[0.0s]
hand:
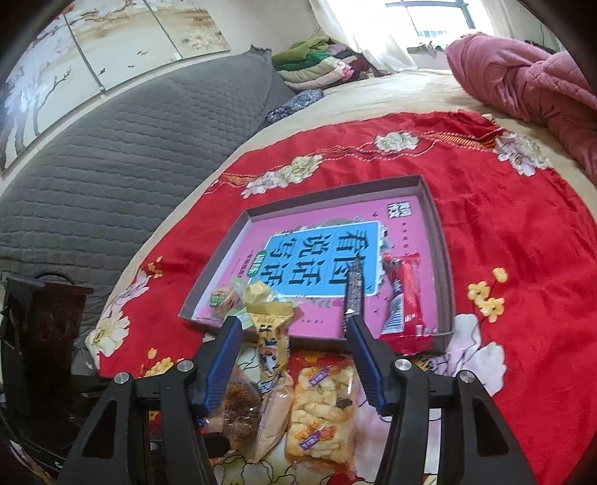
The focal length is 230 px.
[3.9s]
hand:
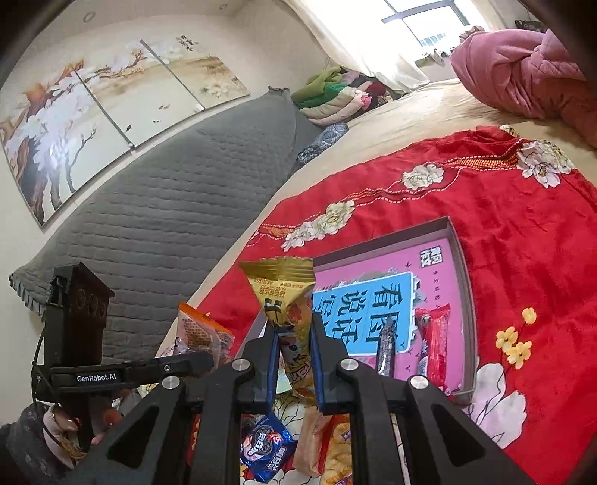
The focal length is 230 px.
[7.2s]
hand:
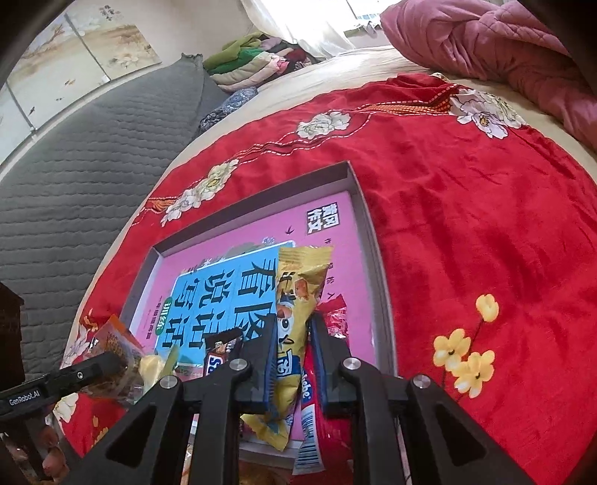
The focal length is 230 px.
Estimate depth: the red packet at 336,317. 13.7 centimeters
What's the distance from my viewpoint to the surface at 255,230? 24.5 centimeters
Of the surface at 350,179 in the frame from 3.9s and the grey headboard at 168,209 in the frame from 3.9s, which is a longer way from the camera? The grey headboard at 168,209 in the frame from 3.9s
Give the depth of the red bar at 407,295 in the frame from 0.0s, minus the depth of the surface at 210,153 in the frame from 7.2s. -35.6 centimeters
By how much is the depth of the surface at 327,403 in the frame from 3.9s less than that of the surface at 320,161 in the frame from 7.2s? 20.0 centimeters
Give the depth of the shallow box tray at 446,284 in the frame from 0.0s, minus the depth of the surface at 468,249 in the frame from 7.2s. 4.0 centimeters
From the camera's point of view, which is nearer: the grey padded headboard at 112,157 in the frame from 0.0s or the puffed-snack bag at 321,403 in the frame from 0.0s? The puffed-snack bag
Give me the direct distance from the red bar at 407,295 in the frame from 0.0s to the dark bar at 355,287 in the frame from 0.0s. 4.5 centimeters
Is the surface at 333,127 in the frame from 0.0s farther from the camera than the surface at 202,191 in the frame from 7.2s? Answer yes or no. Yes
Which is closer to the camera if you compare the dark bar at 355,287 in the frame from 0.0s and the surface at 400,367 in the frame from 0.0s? The surface at 400,367 in the frame from 0.0s
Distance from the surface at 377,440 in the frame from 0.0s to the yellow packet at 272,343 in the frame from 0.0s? 11.1 centimeters
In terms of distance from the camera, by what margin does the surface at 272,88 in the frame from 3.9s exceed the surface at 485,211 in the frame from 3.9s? 134.5 centimeters
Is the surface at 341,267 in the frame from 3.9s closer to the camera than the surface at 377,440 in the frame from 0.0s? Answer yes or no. No
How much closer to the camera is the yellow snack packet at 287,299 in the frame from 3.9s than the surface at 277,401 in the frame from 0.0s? 4.5 centimeters
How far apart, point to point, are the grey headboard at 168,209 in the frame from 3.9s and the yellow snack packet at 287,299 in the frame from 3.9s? 85.8 centimeters
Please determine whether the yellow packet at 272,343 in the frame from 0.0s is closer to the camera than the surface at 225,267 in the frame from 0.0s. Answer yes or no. Yes
